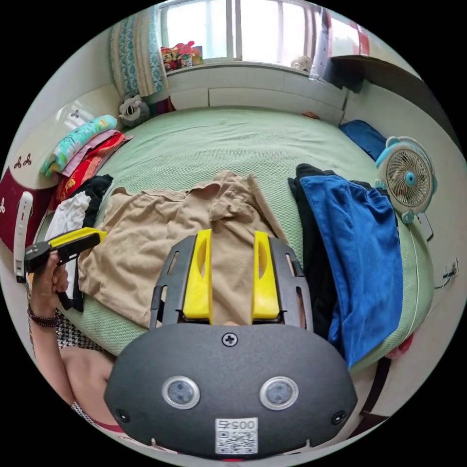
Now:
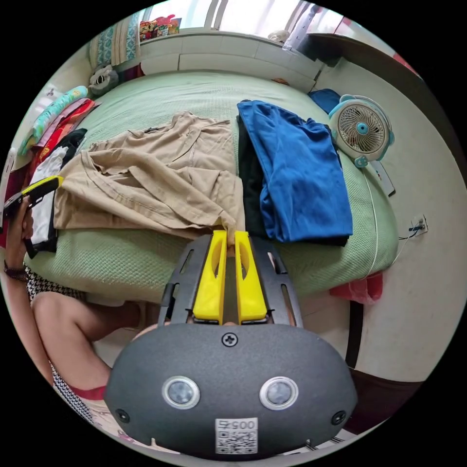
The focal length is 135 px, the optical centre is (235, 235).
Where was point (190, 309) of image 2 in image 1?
on the gripper
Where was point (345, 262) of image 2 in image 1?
[384, 346]
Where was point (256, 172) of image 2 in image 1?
[327, 293]
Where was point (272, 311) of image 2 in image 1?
on the gripper
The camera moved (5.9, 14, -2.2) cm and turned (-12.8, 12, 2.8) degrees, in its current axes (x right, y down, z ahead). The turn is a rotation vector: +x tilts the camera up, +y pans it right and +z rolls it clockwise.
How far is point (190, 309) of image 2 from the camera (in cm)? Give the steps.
Same point in image 1: it moves with the camera, so can't triangulate
Depth by eye ≈ 6.1 cm
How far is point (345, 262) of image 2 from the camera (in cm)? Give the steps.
Same point in image 1: (384, 346)
Lens distortion: too large to triangulate
Depth by eye ≈ 26.7 cm
